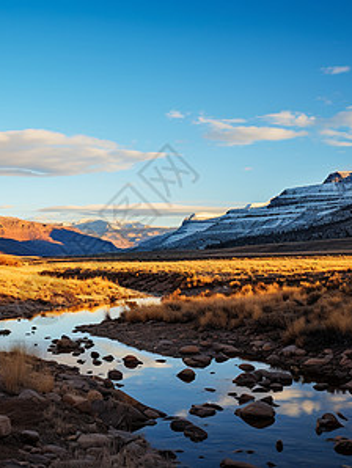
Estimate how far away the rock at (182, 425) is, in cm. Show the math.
Edge pixels: (170, 423), (192, 424)
Physical size ≈ 39.1 cm
Size in pixels = √((192 − 170)² + (424 − 423)²) = 22 px
Focal length ≈ 480 px
Depth = focal length × physical size / size in pixels = 480 × 39.1 / 22 = 853.1 cm
